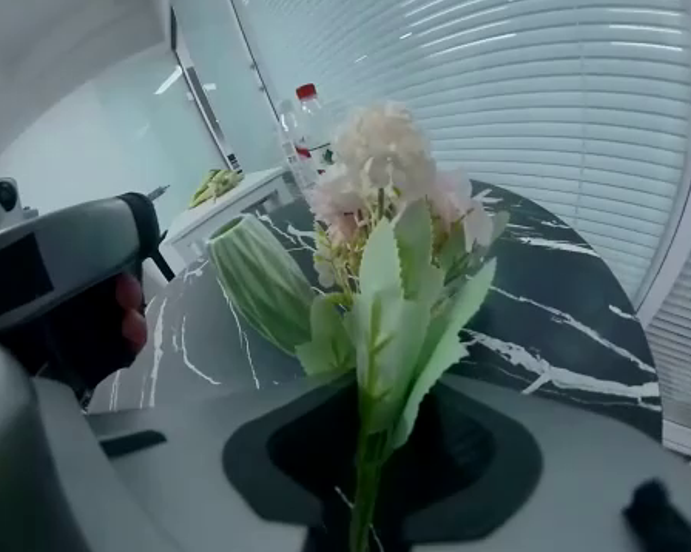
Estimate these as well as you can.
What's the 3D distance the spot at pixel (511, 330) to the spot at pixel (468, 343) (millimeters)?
approx. 37 mm
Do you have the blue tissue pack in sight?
no
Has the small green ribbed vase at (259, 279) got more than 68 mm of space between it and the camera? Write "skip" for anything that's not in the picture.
yes
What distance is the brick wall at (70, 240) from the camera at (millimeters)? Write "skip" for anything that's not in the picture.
skip
